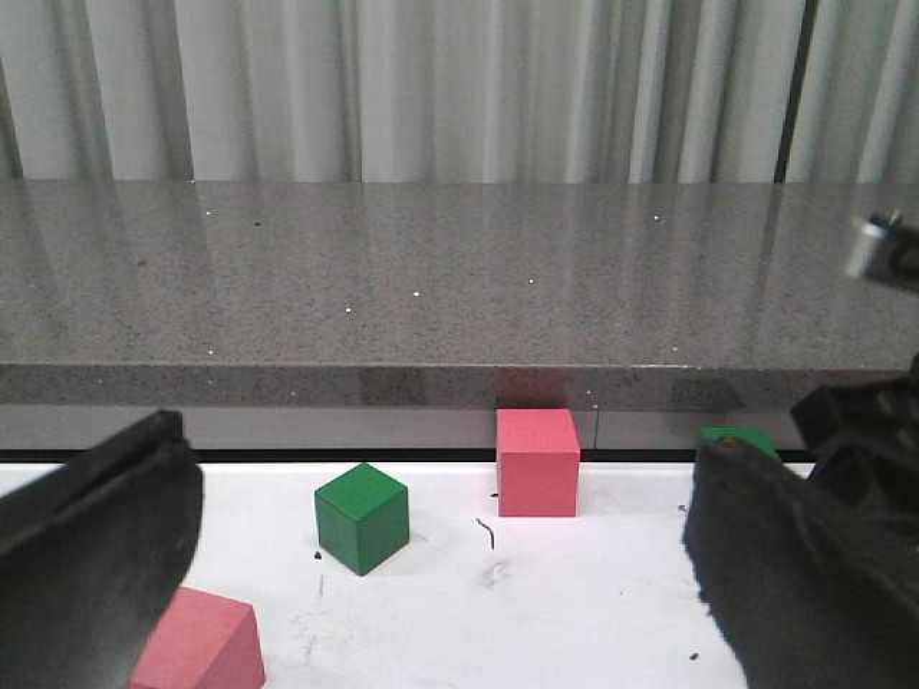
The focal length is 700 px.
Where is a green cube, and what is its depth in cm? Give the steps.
Location: (362, 505)
Edges: (321, 546), (404, 485)
Size in pixels = √((404 - 321)² + (546 - 485)²) = 103 px
Real size ≈ 7.4 cm
Depth = focal length × real size / size in pixels = 700 × 7.4 / 103 = 50.3 cm
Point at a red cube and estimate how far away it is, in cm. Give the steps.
Location: (537, 438)
Edges: (538, 409), (538, 516)
Size in pixels = 516 - 409 = 107 px
Real size ≈ 8.1 cm
Depth = focal length × real size / size in pixels = 700 × 8.1 / 107 = 53.0 cm
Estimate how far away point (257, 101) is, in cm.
111.3
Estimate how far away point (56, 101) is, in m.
1.118
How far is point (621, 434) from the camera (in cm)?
59.6
